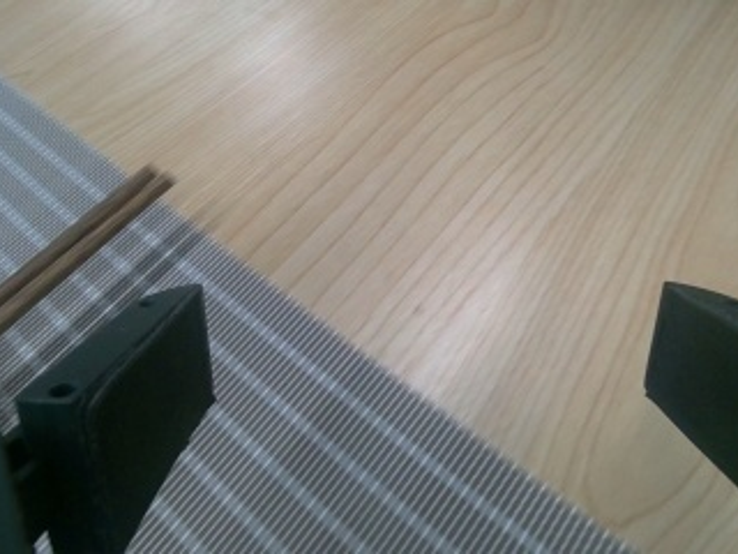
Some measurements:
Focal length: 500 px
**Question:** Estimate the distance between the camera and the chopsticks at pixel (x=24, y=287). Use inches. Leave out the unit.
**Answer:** 6.6

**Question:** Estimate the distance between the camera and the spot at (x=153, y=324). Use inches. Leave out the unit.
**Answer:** 3.0

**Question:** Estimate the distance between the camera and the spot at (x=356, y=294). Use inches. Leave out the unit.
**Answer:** 6.0

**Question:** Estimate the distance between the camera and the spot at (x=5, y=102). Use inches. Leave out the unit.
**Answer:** 8.8

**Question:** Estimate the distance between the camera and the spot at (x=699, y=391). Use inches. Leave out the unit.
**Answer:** 3.2

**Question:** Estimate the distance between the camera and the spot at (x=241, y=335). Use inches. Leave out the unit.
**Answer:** 5.9

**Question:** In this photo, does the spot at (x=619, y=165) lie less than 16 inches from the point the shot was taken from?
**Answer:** Yes.

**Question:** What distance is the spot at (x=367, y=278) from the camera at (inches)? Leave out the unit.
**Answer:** 6.1

